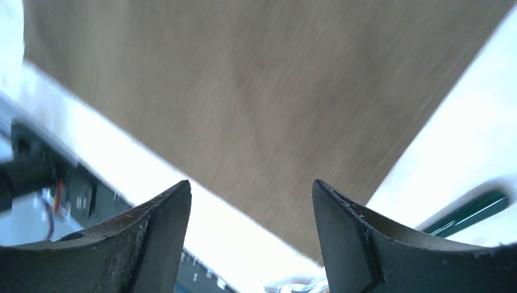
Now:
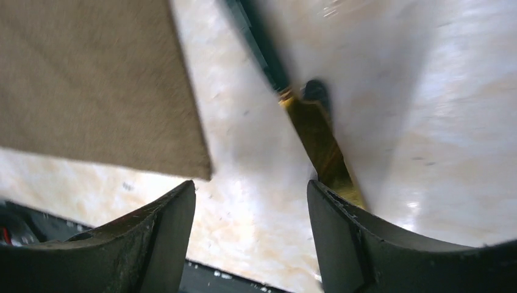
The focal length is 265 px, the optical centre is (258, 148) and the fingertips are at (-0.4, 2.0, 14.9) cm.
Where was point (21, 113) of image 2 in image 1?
[187, 141]
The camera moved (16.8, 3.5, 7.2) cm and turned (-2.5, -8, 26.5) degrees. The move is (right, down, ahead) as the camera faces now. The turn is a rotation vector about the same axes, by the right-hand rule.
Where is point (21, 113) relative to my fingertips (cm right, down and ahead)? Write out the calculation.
Match in image 1: (187, 141)
Lens distortion: small
With the camera's turn undone = (187, 141) rotated by (2.5, 8, -26.5) degrees = (226, 153)
Shift in x = 226 - 21 = 205 px
Pixels from centre = 226 - 258 = -32 px
Depth = (focal length * move right - pixels from centre * move ahead) / shift = (265 * 16.8 - (-32) * 7.2) / 205 = (4452 - (-230.4)) / 205 = 4682.4 / 205 = 22.8 cm
Right of the camera ≈ -20.8 cm
Down from the camera ≈ -3.0 cm
Offset = (right, down, depth) - fingertips = (-20.8, -3.0, 22.8) - (-0.4, 2.0, 14.9) = (-20.4, -5.0, 7.9) cm
Between the fingers? no
